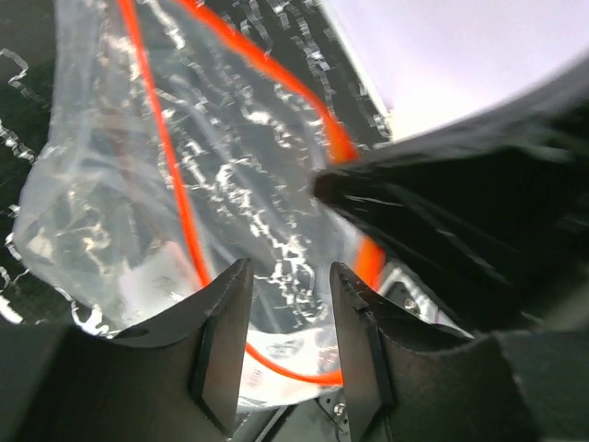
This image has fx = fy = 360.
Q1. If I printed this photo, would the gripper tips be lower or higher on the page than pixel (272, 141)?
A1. In the photo, the gripper tips appear lower than pixel (272, 141).

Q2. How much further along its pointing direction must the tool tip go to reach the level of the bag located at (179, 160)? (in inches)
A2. Around 7.5in to go.

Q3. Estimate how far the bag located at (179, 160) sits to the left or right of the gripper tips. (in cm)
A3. 11.3cm left, roughly.

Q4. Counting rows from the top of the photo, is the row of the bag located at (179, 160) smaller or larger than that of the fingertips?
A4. The row number is smaller for the bag located at (179, 160).

